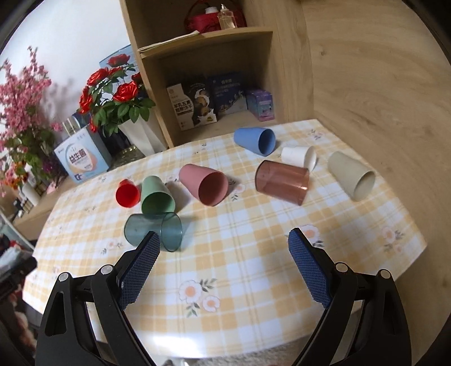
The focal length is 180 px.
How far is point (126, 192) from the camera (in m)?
0.404
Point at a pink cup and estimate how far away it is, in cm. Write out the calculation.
Location: (209, 184)
Edges: (184, 165), (224, 198)
Span in pixels = sqrt((224 - 184)**2 + (198 - 165)**2) = 52 px
Physical span ~ 11.4 cm
Distance from the camera = focal length * physical span / span in pixels = 180 * 11.4 / 52 = 39.5 cm
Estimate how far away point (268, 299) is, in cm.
20.1
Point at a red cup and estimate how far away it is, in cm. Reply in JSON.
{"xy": [127, 193], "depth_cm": 40.8}
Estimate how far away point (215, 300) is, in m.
0.216
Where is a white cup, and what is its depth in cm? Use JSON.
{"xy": [303, 156], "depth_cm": 33.0}
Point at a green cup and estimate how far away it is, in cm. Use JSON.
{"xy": [157, 200], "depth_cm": 36.2}
